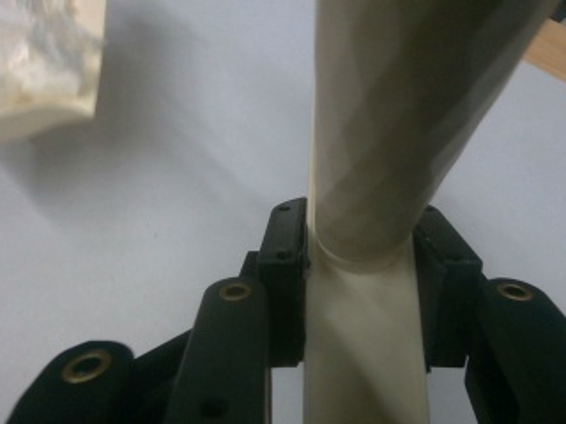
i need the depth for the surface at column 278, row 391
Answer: 7.2 in.
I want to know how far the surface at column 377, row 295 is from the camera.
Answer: 3.2 in.
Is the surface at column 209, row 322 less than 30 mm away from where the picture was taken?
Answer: No.
